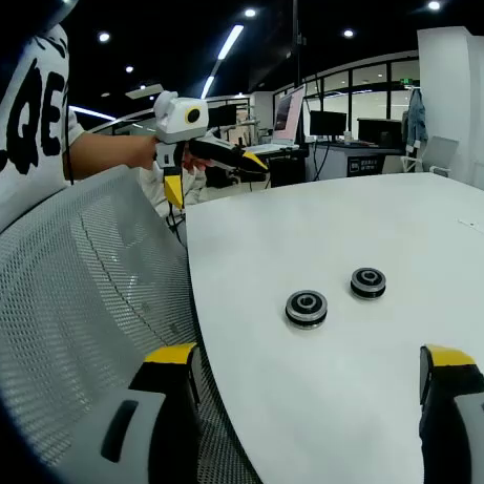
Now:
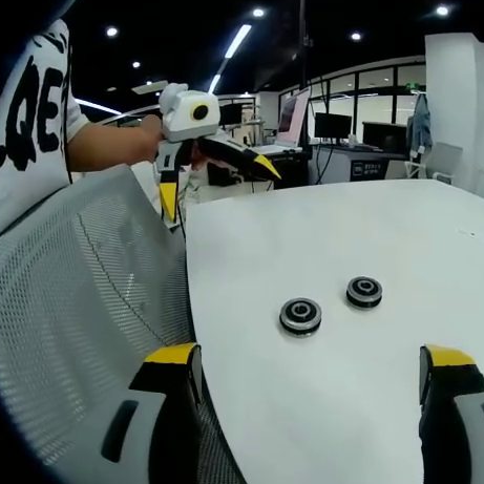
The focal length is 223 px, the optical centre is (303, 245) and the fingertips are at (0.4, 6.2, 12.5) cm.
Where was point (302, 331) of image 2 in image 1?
[309, 323]
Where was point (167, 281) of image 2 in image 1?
[169, 280]
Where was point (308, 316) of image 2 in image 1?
[313, 307]
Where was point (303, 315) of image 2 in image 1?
[309, 306]
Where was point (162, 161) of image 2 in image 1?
[162, 159]
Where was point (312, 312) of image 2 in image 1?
[318, 303]
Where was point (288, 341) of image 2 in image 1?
[294, 333]
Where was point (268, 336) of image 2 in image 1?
[274, 328]
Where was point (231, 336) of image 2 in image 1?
[237, 330]
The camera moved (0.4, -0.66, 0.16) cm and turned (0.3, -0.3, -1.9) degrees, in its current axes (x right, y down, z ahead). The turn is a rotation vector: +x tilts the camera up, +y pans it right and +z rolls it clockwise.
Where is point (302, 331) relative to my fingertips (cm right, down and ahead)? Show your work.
Same point in image 1: (309, 323)
Lens distortion: small
Without the rotation = (309, 323) rotated by (-0.3, 0.3, 1.9) degrees = (308, 324)
Parallax in y = 324 − 331 = -7 px, too small to triangulate
Depth by eye ≈ 20.4 cm
Right of the camera ≈ -0.1 cm
Down from the camera ≈ 8.4 cm
From the fingertips = (right, down, depth) − fingertips = (-0.1, 8.4, 20.4) − (0.4, 6.2, 12.5) = (-0.5, 2.2, 7.9) cm
Would closing now pinch that exact spot? no
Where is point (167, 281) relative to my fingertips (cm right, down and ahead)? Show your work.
Same point in image 1: (169, 280)
Lens distortion: too large to triangulate
Depth by eye ≈ 26.0 cm
Right of the camera ≈ -18.6 cm
Down from the camera ≈ 5.0 cm
From the fingertips = (right, down, depth) − fingertips = (-18.6, 5.0, 26.0) − (0.4, 6.2, 12.5) = (-19.0, -1.2, 13.5) cm
Would closing now pinch that exact spot? no
